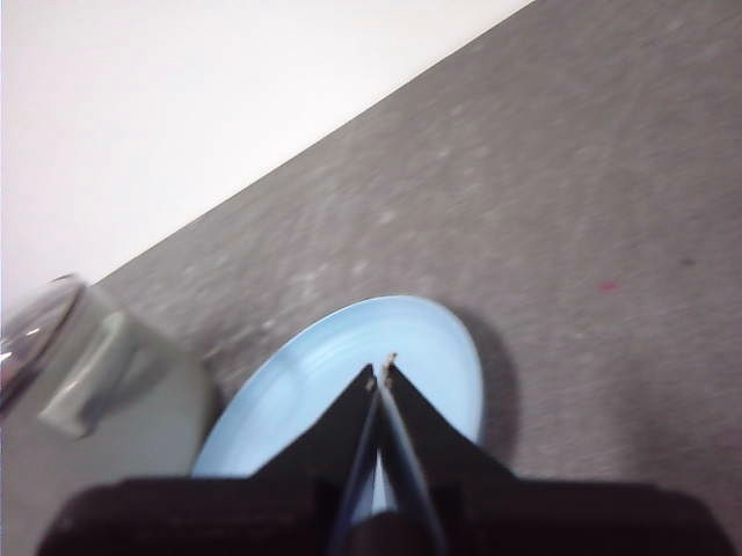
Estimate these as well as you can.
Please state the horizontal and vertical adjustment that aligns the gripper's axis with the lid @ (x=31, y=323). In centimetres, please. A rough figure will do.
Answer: Go 28 centimetres left and 11 centimetres down.
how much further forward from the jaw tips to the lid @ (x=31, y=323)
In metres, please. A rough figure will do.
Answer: Around 0.26 metres forward.
